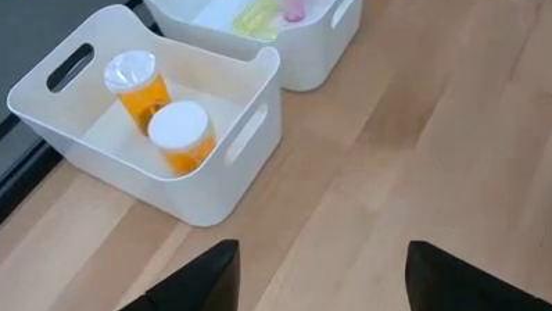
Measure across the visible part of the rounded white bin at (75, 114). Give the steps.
Real span ≈ 21.1 cm
Edge pixels: (55, 48), (269, 155)
Apparent span = √((269 - 55)² + (155 - 48)²) = 239 px
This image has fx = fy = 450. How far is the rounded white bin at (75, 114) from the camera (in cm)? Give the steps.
Depth = focal length × real span / apparent span = 450 × 21.1 / 239 = 39.7 cm
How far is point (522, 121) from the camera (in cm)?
38.0
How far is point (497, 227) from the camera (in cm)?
33.1
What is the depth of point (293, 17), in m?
0.480
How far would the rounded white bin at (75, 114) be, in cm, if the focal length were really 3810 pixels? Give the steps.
Depth = focal length × real span / apparent span = 3810 × 21.1 / 239 = 336.4 cm
